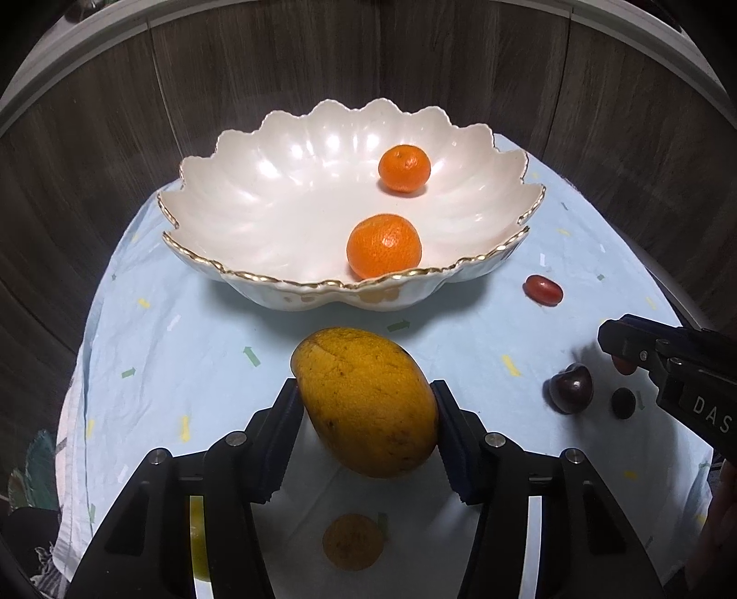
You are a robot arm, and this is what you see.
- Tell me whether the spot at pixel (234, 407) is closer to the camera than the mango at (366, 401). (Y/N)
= N
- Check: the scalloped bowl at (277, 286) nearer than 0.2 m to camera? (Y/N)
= Y
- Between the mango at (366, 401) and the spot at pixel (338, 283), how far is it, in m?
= 0.047
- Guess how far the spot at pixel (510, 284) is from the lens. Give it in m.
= 0.185
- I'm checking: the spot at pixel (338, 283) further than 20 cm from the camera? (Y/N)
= N
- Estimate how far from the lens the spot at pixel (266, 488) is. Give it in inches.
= 2.4
